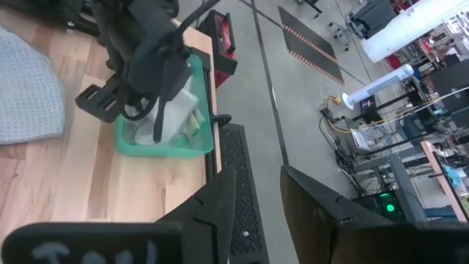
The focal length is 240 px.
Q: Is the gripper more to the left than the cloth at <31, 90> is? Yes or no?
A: No.
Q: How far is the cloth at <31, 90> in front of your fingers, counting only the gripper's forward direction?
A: About 0.27 m.
